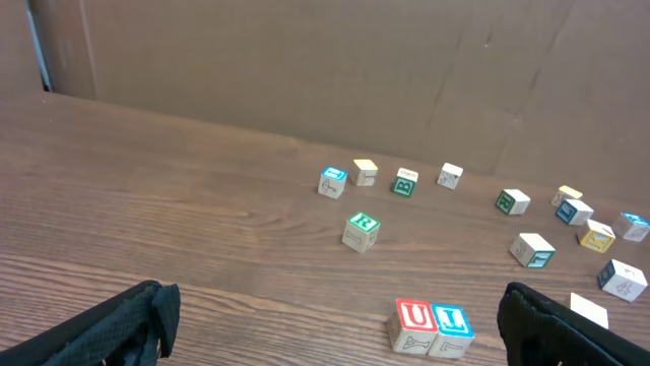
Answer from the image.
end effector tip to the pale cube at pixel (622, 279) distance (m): 0.45
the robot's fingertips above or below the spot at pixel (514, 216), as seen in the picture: below
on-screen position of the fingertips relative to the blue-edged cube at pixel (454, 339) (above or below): above
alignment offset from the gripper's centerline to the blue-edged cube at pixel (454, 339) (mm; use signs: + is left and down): [-103, 155]
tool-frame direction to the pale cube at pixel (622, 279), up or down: down
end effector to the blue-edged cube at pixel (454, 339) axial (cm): 11
